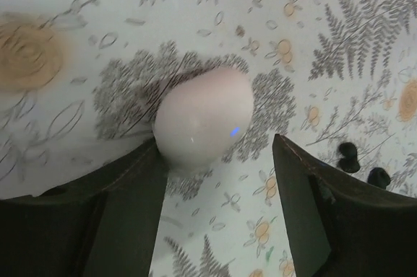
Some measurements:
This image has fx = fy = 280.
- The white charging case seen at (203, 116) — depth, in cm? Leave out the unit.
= 12.7
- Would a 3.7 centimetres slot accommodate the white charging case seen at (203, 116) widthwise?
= No.
